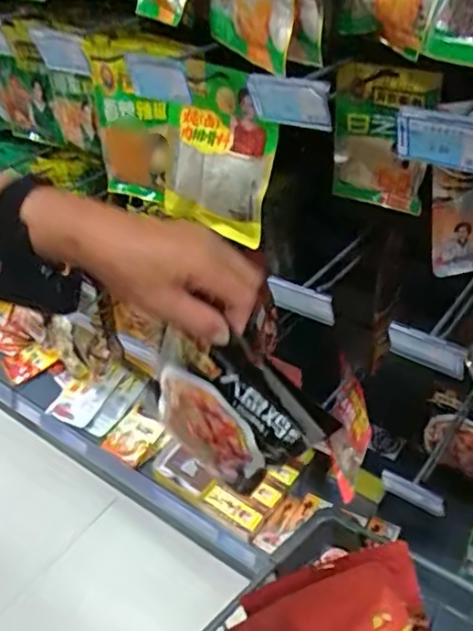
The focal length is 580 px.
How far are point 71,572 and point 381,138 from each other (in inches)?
48.79

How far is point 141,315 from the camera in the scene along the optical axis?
1.190 metres

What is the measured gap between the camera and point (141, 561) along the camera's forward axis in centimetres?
139.2

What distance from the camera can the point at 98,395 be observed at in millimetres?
1425

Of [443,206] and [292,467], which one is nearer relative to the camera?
[443,206]

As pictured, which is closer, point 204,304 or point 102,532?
point 204,304

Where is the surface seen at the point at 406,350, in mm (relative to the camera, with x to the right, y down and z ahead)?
(179, 37, 601)

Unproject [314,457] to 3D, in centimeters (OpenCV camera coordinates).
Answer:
(16.0, 28.8, 117.9)

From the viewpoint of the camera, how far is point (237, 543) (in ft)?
3.665

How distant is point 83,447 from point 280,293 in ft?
2.834

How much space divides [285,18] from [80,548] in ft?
4.253

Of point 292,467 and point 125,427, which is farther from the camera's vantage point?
point 125,427

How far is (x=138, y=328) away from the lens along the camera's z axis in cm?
121.3

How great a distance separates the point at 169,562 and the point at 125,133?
0.982 m

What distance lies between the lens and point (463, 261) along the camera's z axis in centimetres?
66.8

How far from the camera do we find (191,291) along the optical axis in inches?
16.93

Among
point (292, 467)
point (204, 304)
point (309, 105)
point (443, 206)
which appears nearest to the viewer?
point (204, 304)

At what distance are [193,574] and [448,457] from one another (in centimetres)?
66.7

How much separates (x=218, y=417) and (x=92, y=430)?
0.936 metres

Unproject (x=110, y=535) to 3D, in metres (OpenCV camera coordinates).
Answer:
(-0.298, 0.526, 1.434)

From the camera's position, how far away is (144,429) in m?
1.310

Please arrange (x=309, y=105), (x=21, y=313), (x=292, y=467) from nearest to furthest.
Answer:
(x=309, y=105) → (x=292, y=467) → (x=21, y=313)

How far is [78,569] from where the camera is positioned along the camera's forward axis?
143.2cm
